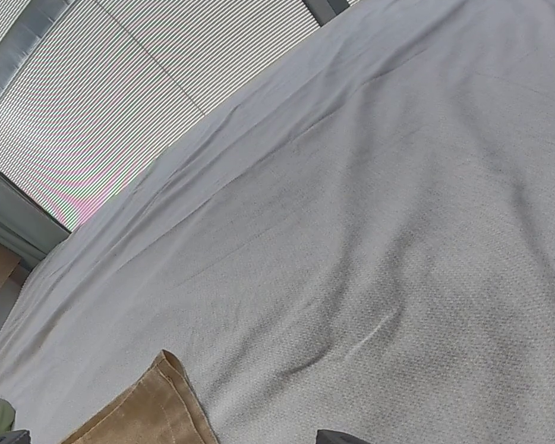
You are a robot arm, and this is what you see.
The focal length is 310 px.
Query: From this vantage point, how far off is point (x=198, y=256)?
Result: The depth is 345 millimeters.
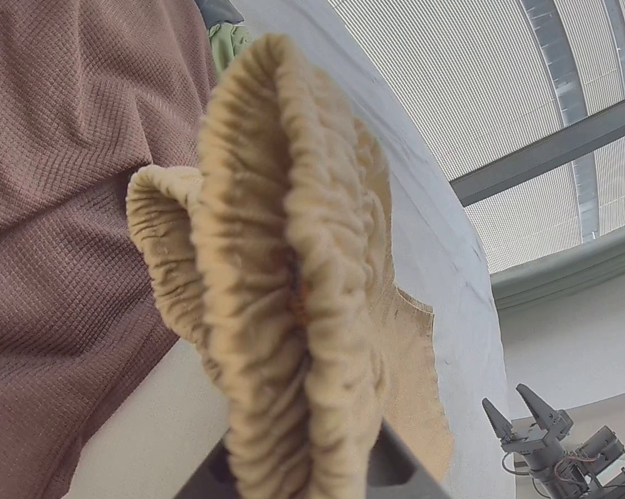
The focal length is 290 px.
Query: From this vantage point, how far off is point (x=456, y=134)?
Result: The depth is 1268 millimeters.
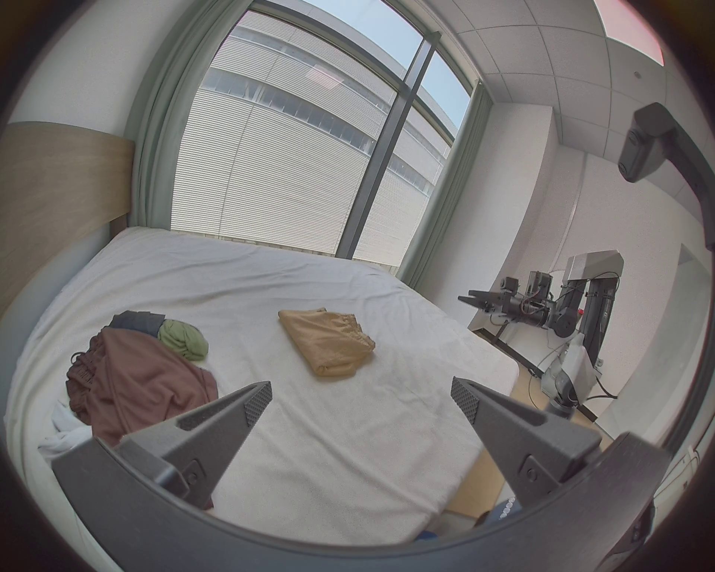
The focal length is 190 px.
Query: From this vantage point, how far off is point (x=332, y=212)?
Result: The depth is 1545 millimeters.
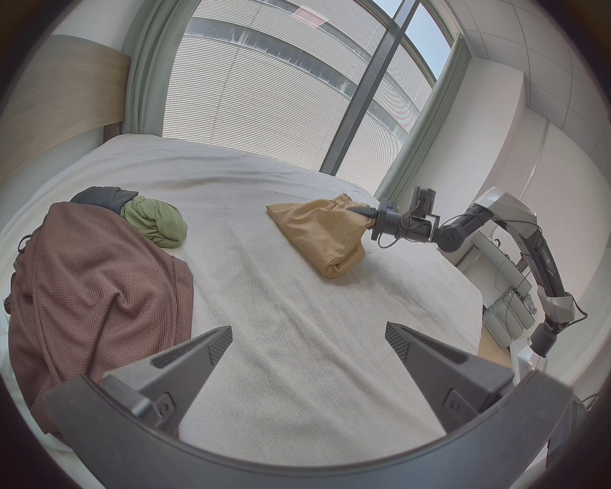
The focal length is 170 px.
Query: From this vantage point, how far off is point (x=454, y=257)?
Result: The depth is 1751 millimeters.
